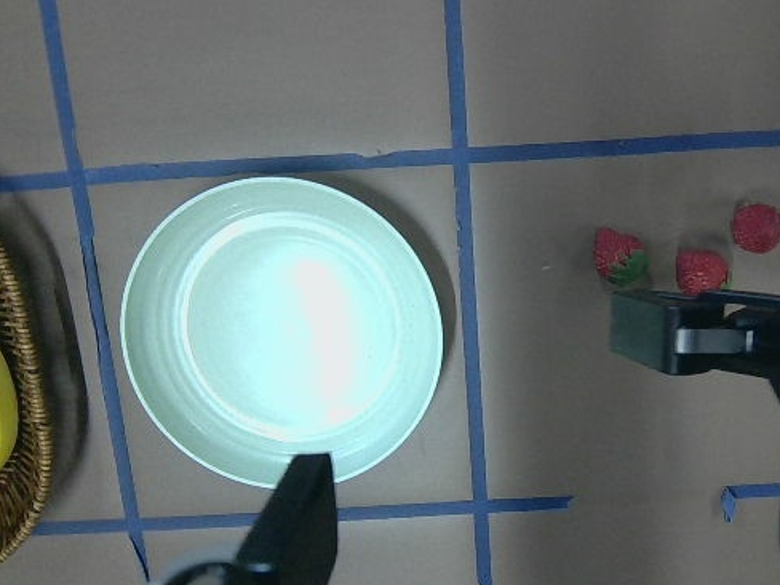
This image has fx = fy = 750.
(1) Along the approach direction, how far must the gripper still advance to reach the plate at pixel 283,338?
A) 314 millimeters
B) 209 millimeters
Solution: A
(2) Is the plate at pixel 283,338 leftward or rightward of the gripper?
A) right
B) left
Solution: B
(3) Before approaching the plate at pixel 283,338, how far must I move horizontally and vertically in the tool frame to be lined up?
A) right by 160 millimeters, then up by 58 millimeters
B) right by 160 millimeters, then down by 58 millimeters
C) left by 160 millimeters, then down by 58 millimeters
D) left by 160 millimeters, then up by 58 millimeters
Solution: C
